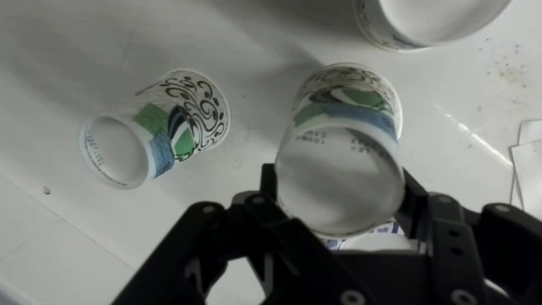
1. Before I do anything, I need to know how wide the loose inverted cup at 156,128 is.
6.0 cm
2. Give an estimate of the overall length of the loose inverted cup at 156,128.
12.9 cm
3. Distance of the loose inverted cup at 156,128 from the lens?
22.6 cm
